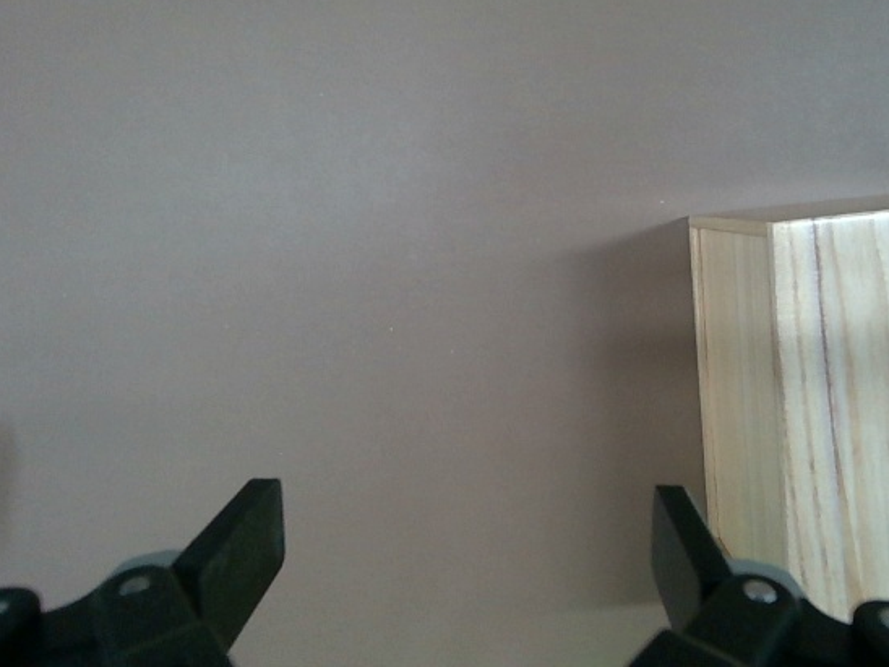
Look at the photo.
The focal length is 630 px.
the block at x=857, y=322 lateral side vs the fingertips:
Right
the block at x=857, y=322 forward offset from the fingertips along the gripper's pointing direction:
26.2 centimeters
